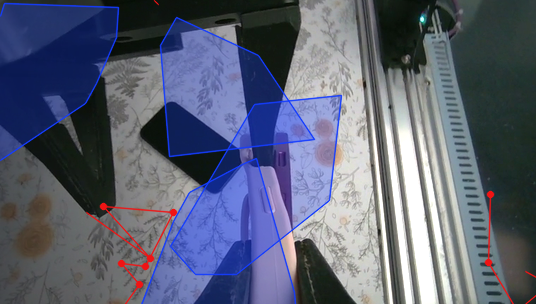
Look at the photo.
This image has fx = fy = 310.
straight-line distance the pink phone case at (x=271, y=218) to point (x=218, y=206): 32.4 cm.
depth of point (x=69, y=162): 13.2 cm.
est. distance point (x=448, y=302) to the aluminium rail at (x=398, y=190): 14.4 cm.
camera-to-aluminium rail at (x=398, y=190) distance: 42.0 cm.
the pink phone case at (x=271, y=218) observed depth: 9.3 cm.
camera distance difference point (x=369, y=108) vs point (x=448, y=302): 9.5 cm.
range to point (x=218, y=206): 40.6 cm.
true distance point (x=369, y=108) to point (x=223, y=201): 25.7 cm.
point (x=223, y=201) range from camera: 40.9 cm.
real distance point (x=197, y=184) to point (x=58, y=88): 29.0 cm.
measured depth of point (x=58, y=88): 13.5 cm.
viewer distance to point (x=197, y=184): 41.6 cm.
